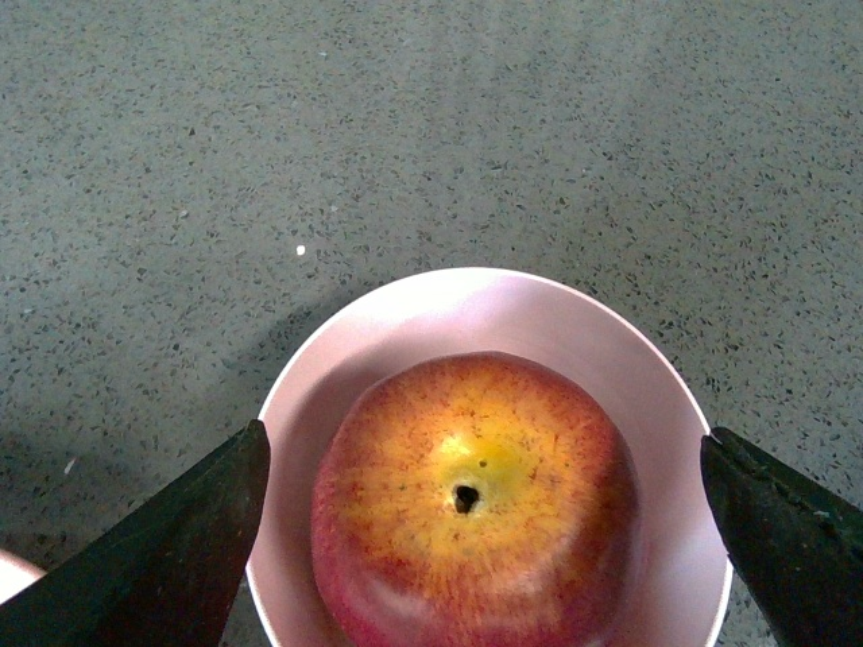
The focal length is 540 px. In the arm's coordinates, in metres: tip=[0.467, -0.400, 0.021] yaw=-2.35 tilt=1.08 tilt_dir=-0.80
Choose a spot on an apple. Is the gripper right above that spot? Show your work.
Apple: at (475, 498)
Where the gripper would land: (475, 449)
Gap right in the picture ≈ 0.000 m
Gap up in the picture ≈ -0.008 m
Picture right, in the arm's axes = (cos(yaw), sin(yaw)) = (cos(-2.35), sin(-2.35)) = (-0.703, -0.711)
Picture up, in the arm's axes = (-sin(yaw), cos(yaw)) = (0.711, -0.703)
Move = gap right · picture right + gap up · picture up = 0.000 · (-0.703, -0.711) + (-0.008) · (0.711, -0.703) = (-0.006, 0.006) m
Target = tip + move = (0.467, -0.400) + (-0.006, 0.006) = (0.461, -0.394) m
Length of the move = √((-0.006)² + 0.006²) = 0.008 m
Lined up (within 0.02 m)? 0.008 < 0.02, so yes
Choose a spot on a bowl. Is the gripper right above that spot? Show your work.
Bowl: at (438, 313)
Where the gripper would land: (475, 449)
Gap right in the picture ≈ -0.005 m
Gap up in the picture ≈ 0.053 m
Picture right, in the arm's axes = (cos(yaw), sin(yaw)) = (cos(-2.35), sin(-2.35)) = (-0.703, -0.711)
Picture up, in the arm's axes = (-sin(yaw), cos(yaw)) = (0.711, -0.703)
Move = gap right · picture right + gap up · picture up = -0.005 · (-0.703, -0.711) + 0.053 · (0.711, -0.703) = (0.041, -0.034) m
Target = tip + move = (0.467, -0.400) + (0.041, -0.034) = (0.508, -0.434) m
Length of the move = √(0.041² + (-0.034)²) = 0.053 m
Lined up (within 0.02 m)? 0.053 ≥ 0.02, so no
